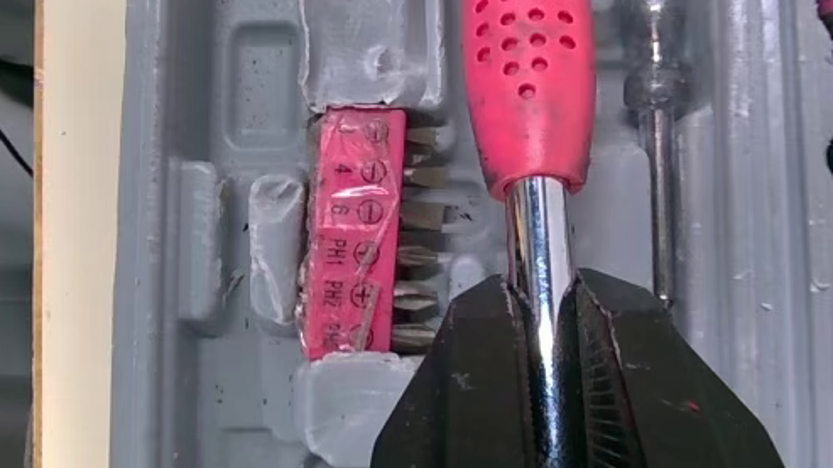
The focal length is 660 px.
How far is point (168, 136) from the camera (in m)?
0.128
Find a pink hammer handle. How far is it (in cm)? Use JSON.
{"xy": [528, 24], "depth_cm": 10.5}
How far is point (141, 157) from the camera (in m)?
0.126
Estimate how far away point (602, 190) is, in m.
0.130
